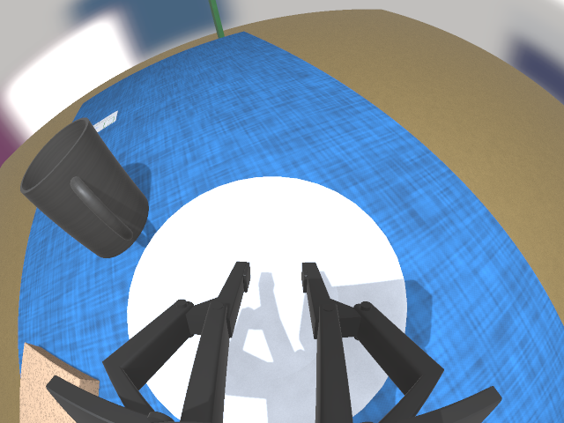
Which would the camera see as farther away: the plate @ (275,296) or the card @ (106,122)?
The card.
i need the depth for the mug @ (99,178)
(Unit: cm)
15.6cm.
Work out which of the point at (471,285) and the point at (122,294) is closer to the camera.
The point at (471,285).
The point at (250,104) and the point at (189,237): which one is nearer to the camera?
The point at (189,237).
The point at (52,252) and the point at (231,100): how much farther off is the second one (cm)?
11.7cm.
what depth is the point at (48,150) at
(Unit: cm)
15.4cm.
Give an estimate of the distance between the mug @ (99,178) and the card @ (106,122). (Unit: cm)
35.0cm.
